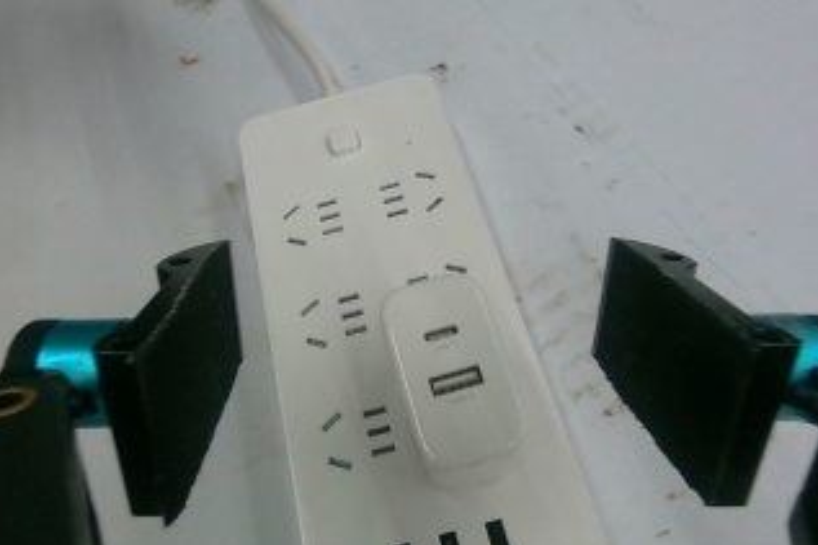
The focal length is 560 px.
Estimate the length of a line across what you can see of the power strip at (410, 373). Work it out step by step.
Physical size ~ 8.4 cm
Edges: (282, 407), (529, 342)
Apparent size = sqrt((529 - 282)**2 + (407 - 342)**2) = 255 px
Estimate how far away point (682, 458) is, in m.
0.090
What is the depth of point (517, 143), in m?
0.253
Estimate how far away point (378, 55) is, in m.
0.287
